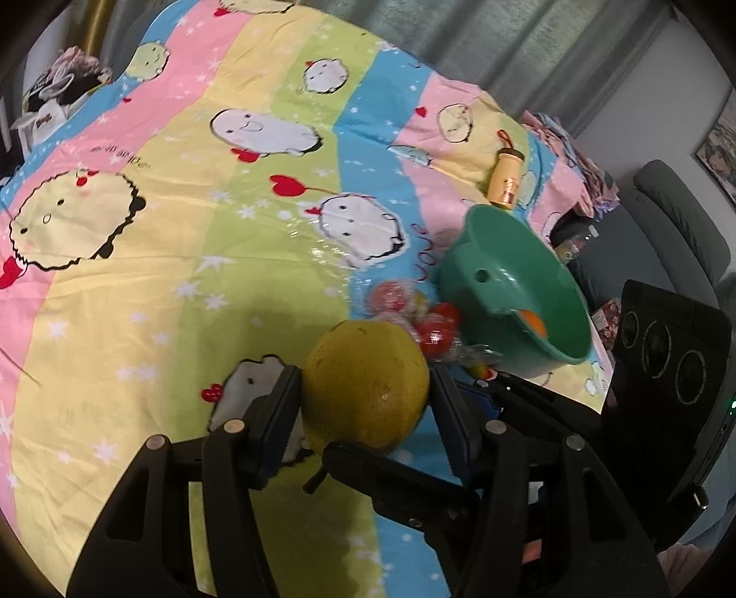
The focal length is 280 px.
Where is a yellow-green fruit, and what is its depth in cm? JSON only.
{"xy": [366, 374], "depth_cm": 9.9}
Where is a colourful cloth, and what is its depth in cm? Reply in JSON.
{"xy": [203, 221], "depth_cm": 19.8}
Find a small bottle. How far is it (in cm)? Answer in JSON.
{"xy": [568, 250], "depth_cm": 71.0}
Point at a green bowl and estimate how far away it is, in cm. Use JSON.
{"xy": [489, 279], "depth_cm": 20.5}
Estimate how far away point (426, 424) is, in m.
0.187
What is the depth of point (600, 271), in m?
0.648
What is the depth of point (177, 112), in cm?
26.0
